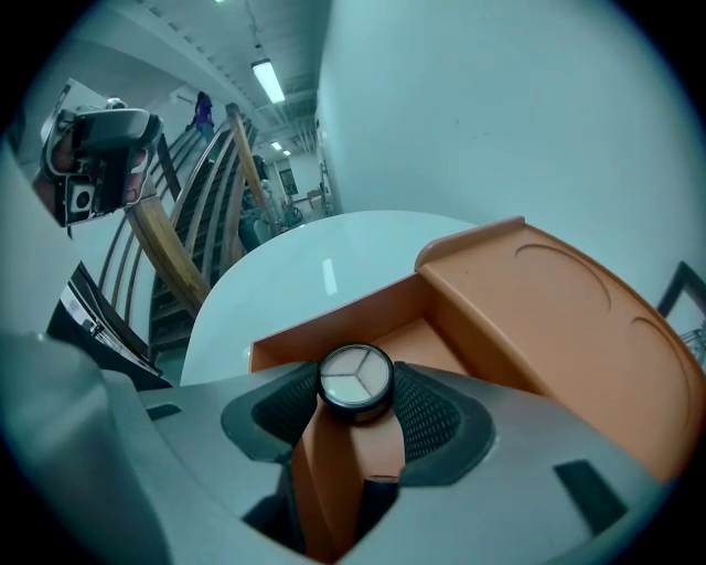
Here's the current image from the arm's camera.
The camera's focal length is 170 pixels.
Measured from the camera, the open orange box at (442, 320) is 12 centimeters away.
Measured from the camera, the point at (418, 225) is 34 centimeters away.
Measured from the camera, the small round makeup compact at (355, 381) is 9 centimeters away.
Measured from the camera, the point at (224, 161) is 139 centimeters away.
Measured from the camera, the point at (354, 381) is 9 centimeters away.
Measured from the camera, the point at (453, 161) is 32 centimeters away.
